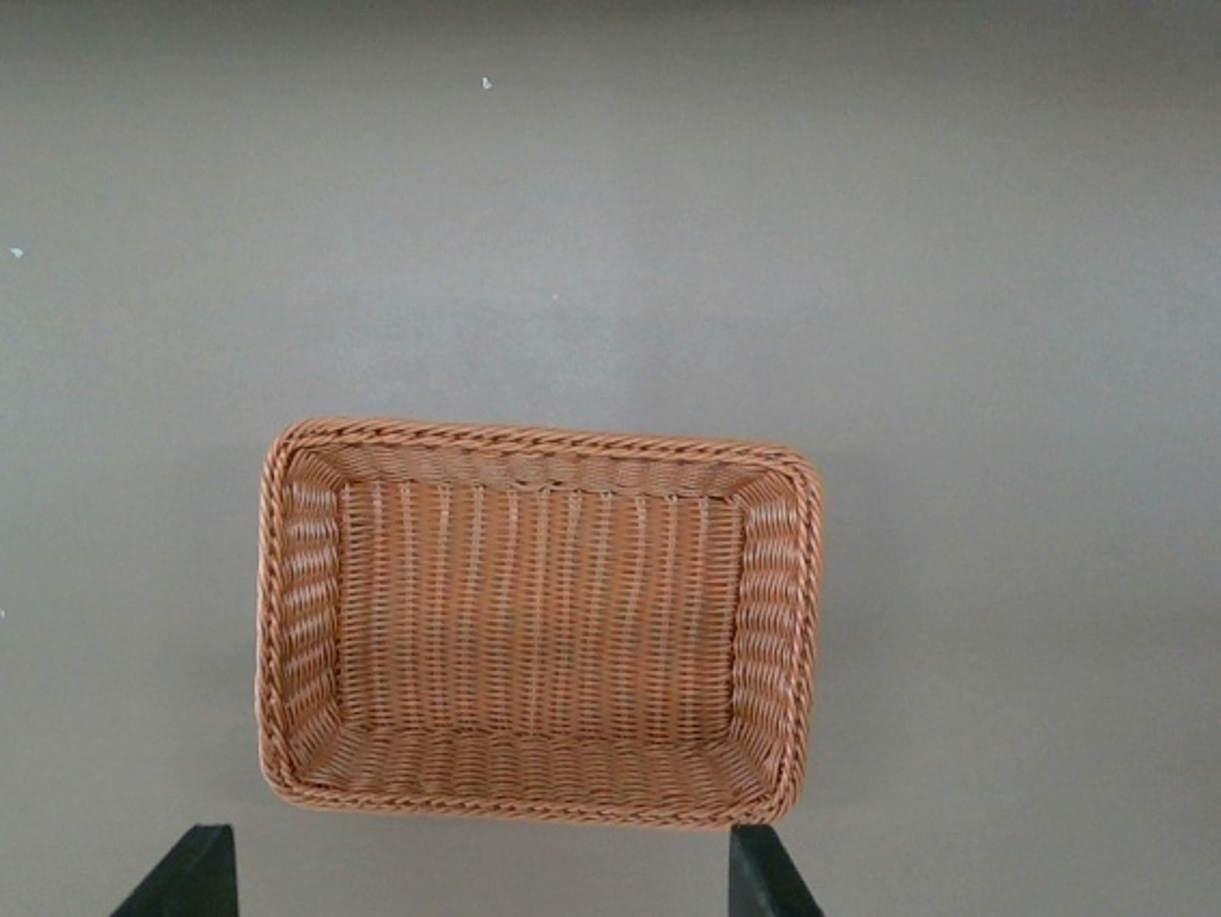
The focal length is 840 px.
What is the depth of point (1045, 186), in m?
0.557
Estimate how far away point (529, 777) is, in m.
0.542
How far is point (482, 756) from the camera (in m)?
0.558
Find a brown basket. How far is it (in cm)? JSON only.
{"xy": [542, 624], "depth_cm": 56.8}
